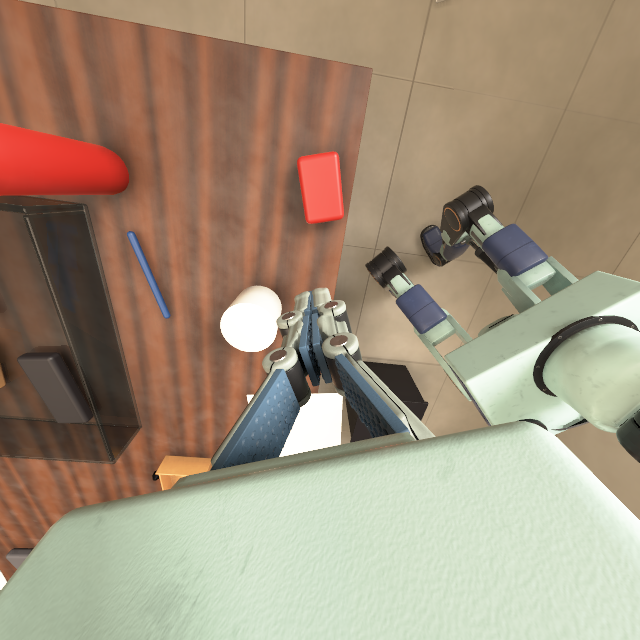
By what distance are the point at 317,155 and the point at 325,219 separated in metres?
0.08

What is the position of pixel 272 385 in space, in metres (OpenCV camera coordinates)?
(-0.018, 0.025, 0.097)

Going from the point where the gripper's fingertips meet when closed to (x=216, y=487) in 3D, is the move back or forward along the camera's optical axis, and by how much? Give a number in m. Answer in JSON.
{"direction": "back", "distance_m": 0.124}

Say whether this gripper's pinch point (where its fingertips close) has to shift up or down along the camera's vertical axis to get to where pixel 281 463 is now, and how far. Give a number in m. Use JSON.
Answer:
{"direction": "down", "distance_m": 0.033}

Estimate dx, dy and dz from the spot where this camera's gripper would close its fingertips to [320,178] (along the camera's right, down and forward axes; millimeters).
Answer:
(4, -198, 190)

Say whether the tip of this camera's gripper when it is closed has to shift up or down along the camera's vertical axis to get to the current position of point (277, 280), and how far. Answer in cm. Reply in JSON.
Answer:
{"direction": "up", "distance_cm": 6.9}

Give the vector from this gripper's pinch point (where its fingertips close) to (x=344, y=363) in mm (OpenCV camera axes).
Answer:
(12, 19, -73)

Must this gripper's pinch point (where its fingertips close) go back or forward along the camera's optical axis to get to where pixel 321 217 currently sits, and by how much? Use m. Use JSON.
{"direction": "forward", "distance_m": 0.213}

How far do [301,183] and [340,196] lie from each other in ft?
0.19

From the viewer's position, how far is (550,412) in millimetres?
437

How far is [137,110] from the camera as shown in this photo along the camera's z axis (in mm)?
350

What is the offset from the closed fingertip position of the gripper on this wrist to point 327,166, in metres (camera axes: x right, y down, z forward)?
(0.013, -0.211, 0.184)

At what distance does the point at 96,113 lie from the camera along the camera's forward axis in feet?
1.15

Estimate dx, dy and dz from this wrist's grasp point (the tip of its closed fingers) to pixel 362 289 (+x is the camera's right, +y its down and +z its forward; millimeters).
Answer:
(215, -149, 1096)

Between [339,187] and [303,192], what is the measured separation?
53 mm

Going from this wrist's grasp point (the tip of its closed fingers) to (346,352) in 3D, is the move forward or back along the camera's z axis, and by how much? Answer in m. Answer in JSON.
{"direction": "back", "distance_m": 0.067}

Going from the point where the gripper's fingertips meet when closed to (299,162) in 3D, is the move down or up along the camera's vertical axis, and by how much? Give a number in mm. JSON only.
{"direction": "up", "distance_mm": 216}

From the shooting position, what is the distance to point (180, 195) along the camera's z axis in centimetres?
39.8

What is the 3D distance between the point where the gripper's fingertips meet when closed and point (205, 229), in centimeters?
34.5

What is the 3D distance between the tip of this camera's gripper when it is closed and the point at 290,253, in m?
0.30
